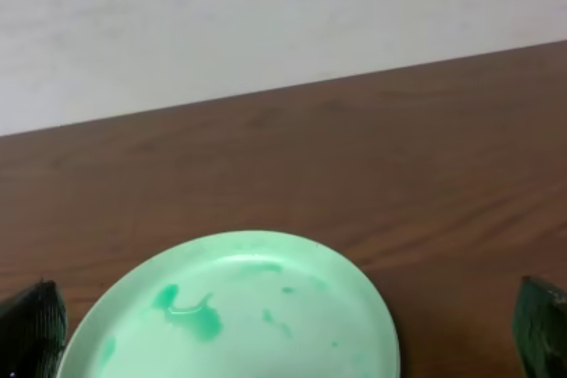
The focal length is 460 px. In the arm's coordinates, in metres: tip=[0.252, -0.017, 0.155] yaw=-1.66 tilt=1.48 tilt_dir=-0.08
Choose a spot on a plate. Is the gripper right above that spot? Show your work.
Plate: pixel (244, 324)
Going straight down, the gripper lands: below the picture
Offset right in the picture ≈ -0.052 m
Offset up in the picture ≈ 0.136 m
Picture right, in the arm's axes = (cos(yaw), sin(yaw)) = (cos(-1.66), sin(-1.66)) = (-0.089, -0.996)
Picture up, in the arm's axes = (-sin(yaw), cos(yaw)) = (0.996, -0.089)
Move = offset right × picture right + offset up × picture up = -0.052 × (-0.089, -0.996) + 0.136 × (0.996, -0.089) = (0.140, 0.040) m
New position = tip + move = (0.252, -0.017) + (0.140, 0.040) = (0.392, 0.023) m
Length of the move = √(0.140² + 0.040²) = 0.146 m
Lined up (within 0.02 m)? 0.146 ≥ 0.02, so no
